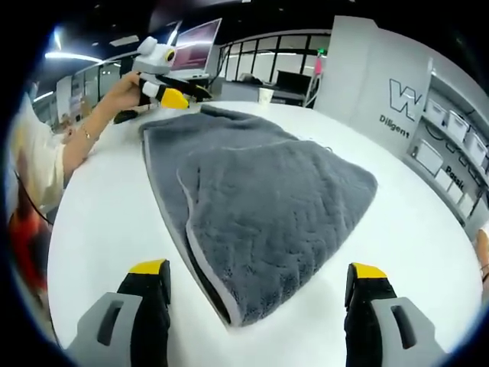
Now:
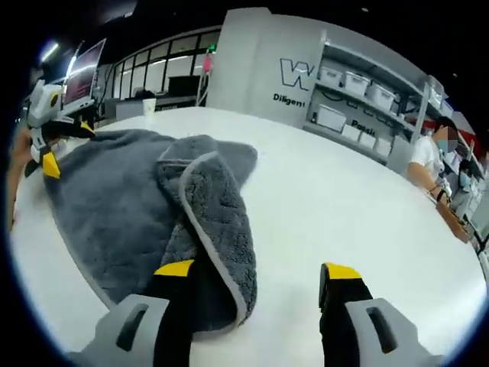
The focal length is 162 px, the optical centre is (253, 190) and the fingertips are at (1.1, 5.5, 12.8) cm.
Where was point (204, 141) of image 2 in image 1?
[332, 155]
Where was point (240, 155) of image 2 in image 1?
[364, 183]
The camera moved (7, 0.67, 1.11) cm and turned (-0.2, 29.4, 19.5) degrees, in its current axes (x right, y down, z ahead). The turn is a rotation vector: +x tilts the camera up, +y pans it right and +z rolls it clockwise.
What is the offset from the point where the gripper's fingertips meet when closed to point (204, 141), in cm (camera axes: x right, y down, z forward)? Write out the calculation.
Match in image 1: (332, 155)
Lens distortion: too large to triangulate
Depth ≈ 28.8 cm
Right of the camera ≈ -9.4 cm
Down from the camera ≈ -9.4 cm
From the fingertips = (right, down, depth) - fingertips = (-9.4, -9.4, 28.8) - (1.1, 5.5, 12.8) = (-10.5, -14.9, 16.0) cm
Between the fingers? no
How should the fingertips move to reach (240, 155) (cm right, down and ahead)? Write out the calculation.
Match in image 1: (364, 183)
Lens distortion: too large to triangulate
Depth ≈ 30.6 cm
Right of the camera ≈ -2.6 cm
Down from the camera ≈ -6.7 cm
From the fingertips = (right, down, depth) - fingertips = (-2.6, -6.7, 30.6) - (1.1, 5.5, 12.8) = (-3.7, -12.2, 17.8) cm
Between the fingers? no
